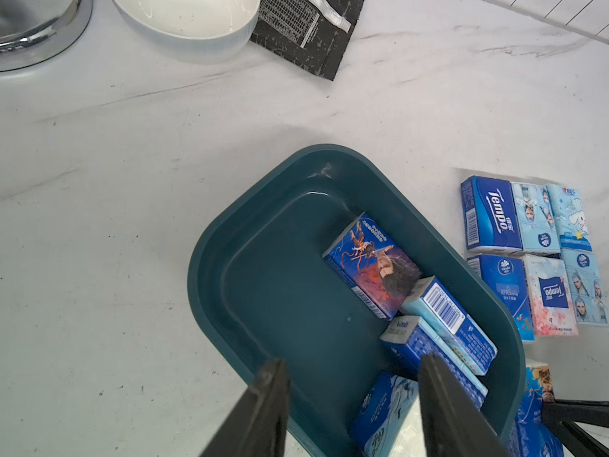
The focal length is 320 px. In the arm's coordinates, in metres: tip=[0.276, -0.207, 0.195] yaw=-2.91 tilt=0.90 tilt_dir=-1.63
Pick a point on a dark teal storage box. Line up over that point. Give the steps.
Dark teal storage box: at (274, 304)
Going straight down, the gripper lands at: (268, 342)
Error right in the image ≈ 0.003 m
Error up in the image ≈ 0.026 m
Image right, in the arm's axes = (cos(yaw), sin(yaw)) = (cos(-2.91), sin(-2.91)) = (-0.973, -0.230)
Image up, in the arm's axes = (-sin(yaw), cos(yaw)) = (0.230, -0.973)
Move = error right · image right + error up · image up = 0.003 · (-0.973, -0.230) + 0.026 · (0.230, -0.973) = (0.003, -0.026) m
New position = tip + move = (0.276, -0.207) + (0.003, -0.026) = (0.279, -0.233) m
Length of the move = √(0.003² + (-0.026)²) = 0.026 m
Lined up before moving (within 0.02 m)? 0.026 ≥ 0.02, so no
